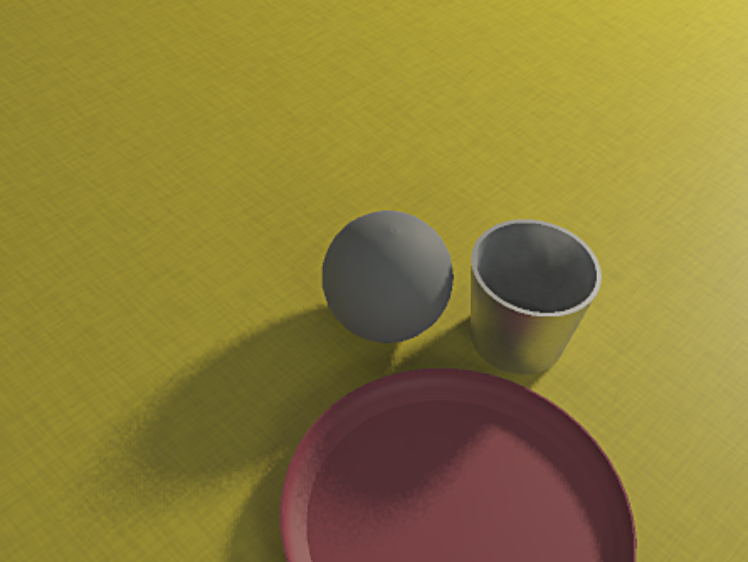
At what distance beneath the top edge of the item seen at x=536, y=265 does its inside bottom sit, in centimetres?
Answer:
5.2 centimetres
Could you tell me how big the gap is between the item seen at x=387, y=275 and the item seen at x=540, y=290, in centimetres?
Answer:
0.9 centimetres
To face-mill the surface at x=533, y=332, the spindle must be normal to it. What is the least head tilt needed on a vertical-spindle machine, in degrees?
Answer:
82 degrees
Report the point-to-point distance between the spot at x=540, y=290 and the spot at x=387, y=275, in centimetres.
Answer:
10.3 centimetres
